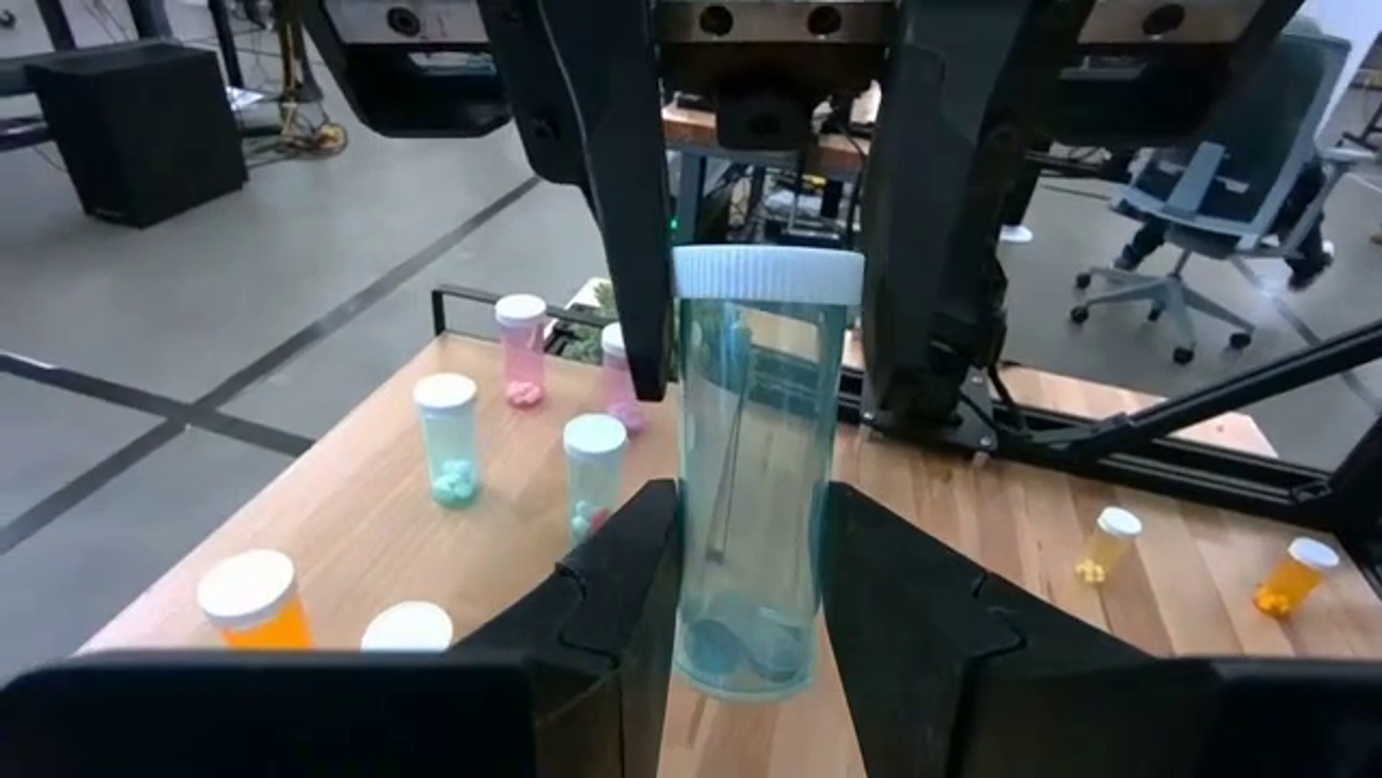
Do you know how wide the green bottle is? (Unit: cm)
approx. 2.2 cm
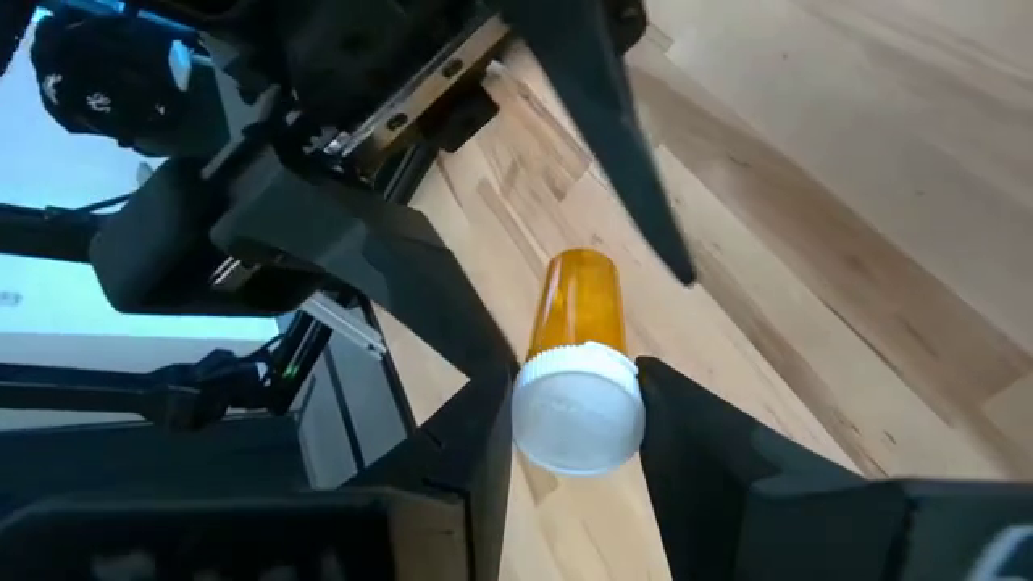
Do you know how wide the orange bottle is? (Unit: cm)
approx. 2.0 cm
